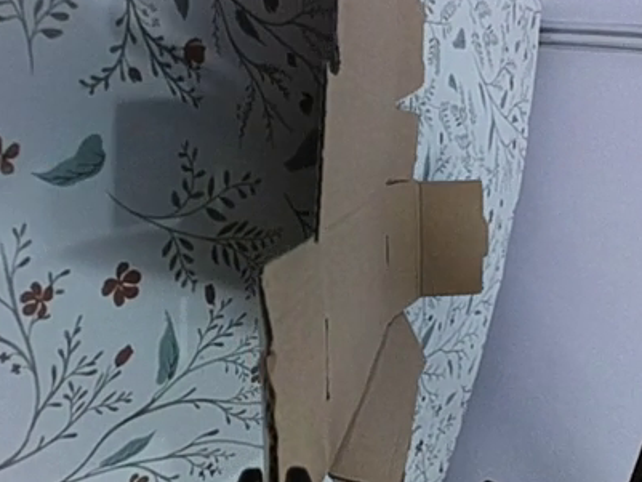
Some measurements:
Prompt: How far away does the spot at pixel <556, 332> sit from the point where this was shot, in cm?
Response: Its depth is about 65.3 cm.

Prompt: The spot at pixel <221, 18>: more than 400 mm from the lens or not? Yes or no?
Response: no

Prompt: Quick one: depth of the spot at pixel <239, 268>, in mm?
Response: Roughly 246 mm.

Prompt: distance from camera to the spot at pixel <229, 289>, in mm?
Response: The camera is 244 mm from the spot at pixel <229, 289>.

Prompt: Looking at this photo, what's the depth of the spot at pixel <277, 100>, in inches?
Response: Looks like 9.7 in.

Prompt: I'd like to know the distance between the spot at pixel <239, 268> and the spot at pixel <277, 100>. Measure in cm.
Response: It comes to 8.0 cm.

